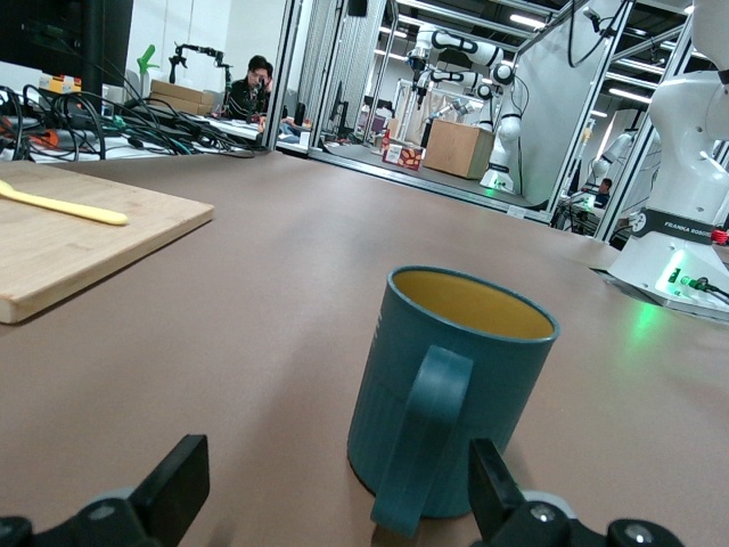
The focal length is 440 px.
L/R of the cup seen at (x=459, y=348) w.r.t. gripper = right
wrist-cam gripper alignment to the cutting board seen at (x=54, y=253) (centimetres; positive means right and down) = -22, -7
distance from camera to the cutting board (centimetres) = 32
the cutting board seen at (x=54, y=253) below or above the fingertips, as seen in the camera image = above
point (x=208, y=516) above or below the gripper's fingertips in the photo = below
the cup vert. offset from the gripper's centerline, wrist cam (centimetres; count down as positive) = -3
